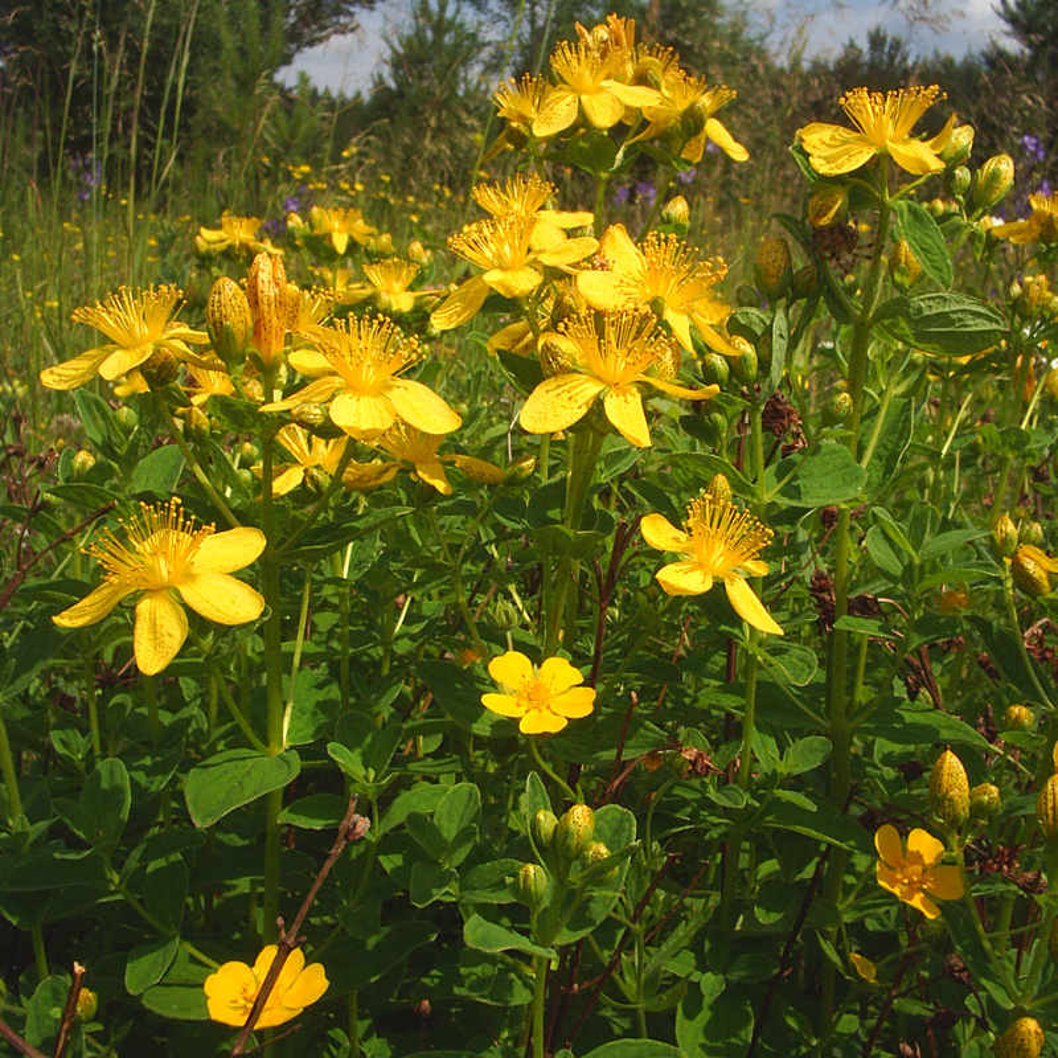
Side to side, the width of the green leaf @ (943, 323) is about 0.8 cm.
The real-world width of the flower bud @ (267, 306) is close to 0.5 cm.
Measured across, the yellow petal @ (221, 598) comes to 0.6 cm.
